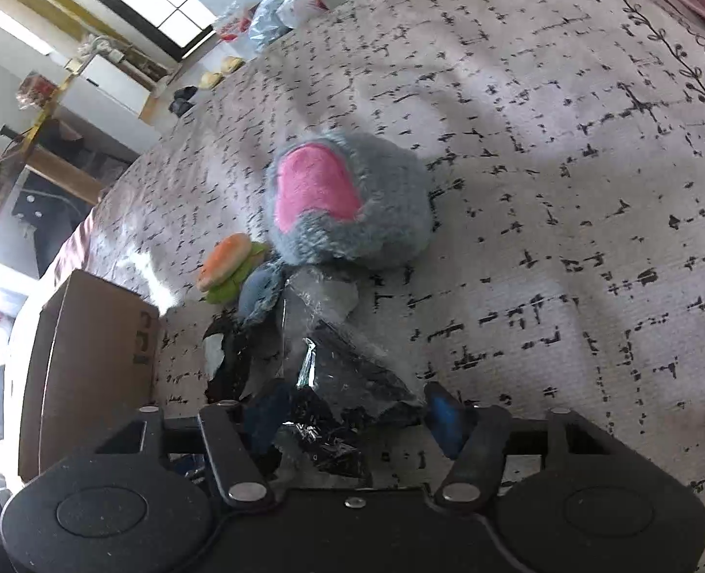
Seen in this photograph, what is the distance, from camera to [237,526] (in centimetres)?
4.7

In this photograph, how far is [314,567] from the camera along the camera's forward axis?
1.54 inches

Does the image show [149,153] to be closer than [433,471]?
No

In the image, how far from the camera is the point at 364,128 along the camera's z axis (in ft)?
0.826

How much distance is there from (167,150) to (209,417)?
0.508m

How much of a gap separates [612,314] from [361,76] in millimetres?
268

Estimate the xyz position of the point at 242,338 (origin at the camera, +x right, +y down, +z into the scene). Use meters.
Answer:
(-0.056, 0.026, 0.179)

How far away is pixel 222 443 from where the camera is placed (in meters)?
0.071

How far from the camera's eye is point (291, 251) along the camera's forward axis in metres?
0.169

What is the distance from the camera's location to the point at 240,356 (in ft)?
0.587

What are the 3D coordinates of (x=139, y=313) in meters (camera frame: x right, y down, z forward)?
(-0.186, 0.022, 0.277)

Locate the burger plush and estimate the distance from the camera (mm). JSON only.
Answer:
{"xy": [229, 267], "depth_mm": 221}

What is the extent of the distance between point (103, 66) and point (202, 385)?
300.6cm

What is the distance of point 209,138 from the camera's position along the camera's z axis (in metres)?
0.402

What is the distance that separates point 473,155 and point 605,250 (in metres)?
0.094

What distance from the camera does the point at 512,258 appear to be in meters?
0.158

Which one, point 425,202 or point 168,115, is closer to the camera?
point 425,202

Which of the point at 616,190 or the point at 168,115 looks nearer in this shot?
the point at 616,190
